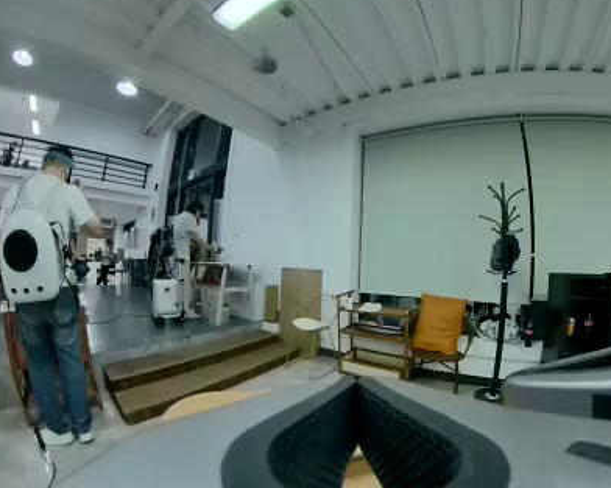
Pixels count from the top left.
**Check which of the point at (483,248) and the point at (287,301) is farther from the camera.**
the point at (287,301)

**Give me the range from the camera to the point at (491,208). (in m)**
around 1.77 m

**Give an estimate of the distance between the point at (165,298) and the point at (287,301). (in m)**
around 1.46 m

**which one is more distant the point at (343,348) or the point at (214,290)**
the point at (214,290)

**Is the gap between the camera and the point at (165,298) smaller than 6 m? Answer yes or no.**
yes

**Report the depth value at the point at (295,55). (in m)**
around 1.90 m

